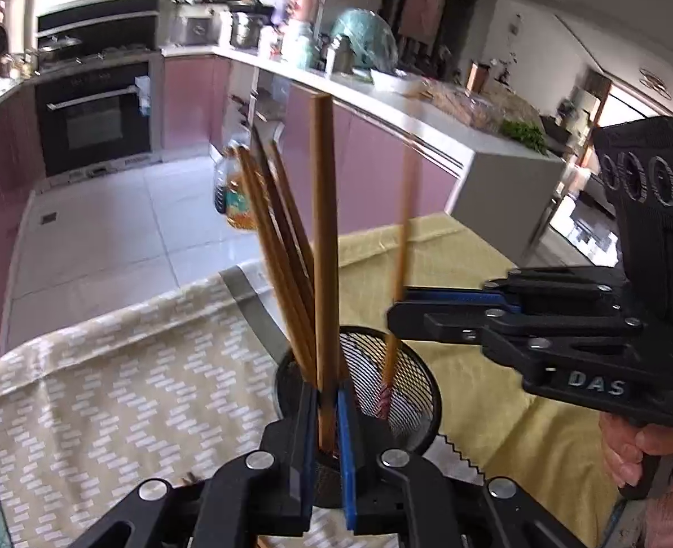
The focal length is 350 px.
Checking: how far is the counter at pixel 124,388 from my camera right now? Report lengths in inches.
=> From where the picture was taken, the counter at pixel 124,388 is about 9.0 inches away.
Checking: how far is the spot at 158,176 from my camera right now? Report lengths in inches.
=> From where the picture was taken, the spot at 158,176 is about 76.1 inches away.
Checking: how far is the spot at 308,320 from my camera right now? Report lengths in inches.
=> From where the picture was taken, the spot at 308,320 is about 7.0 inches away.
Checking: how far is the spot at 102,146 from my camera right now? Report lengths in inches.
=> From where the picture was taken, the spot at 102,146 is about 68.9 inches away.
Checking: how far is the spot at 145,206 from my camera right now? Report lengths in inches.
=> From where the picture was taken, the spot at 145,206 is about 66.1 inches away.
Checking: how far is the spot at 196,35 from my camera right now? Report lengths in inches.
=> From where the picture was taken, the spot at 196,35 is about 69.1 inches away.
